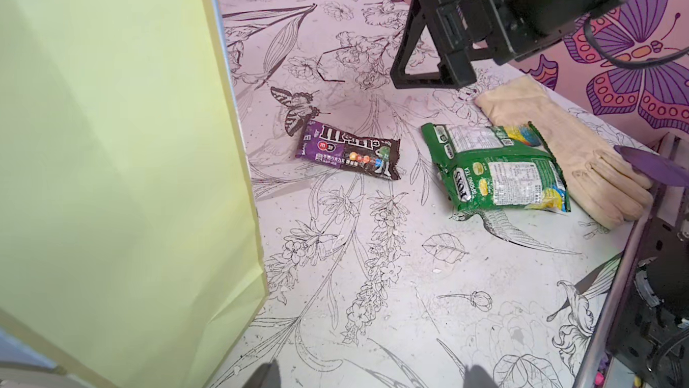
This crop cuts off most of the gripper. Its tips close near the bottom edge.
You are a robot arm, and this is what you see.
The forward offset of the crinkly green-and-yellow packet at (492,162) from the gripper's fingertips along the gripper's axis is 306 mm.
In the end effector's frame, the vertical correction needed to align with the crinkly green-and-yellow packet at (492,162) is 66 mm down.
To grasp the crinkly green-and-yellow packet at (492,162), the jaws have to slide right.
